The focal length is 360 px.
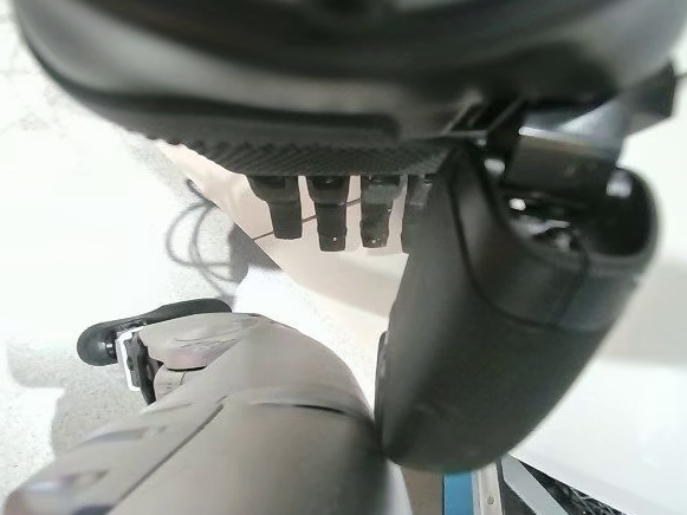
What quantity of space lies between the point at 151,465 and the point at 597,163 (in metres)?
0.160

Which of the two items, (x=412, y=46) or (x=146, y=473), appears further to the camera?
(x=146, y=473)

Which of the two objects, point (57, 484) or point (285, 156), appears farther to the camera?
point (57, 484)

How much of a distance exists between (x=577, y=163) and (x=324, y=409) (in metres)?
0.083

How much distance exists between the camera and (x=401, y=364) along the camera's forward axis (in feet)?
0.206

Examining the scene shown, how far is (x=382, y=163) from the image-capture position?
0.253ft

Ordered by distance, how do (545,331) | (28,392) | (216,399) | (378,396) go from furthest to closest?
(28,392) > (216,399) > (378,396) > (545,331)

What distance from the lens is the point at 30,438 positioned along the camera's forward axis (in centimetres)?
57.5

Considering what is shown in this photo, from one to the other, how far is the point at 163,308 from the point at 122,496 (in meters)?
0.341

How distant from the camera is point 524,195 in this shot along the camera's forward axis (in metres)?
0.048

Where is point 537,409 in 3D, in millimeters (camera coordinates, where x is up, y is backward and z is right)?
(-26, -57, 32)

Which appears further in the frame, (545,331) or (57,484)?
(57,484)

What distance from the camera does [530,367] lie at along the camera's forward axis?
0.165 feet

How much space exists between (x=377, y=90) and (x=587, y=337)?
0.046 m

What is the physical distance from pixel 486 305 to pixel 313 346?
0.393 feet

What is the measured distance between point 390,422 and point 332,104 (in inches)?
2.31

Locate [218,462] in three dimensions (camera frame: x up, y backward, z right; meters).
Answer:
(-0.051, -0.091, -0.031)

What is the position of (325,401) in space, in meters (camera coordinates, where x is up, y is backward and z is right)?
(-0.041, -0.100, -0.005)

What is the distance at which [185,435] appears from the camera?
14.3cm

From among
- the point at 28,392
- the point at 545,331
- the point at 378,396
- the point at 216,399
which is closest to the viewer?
the point at 545,331

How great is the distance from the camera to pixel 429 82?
0.050 m

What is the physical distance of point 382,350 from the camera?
0.262 feet

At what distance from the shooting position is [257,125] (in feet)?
0.199
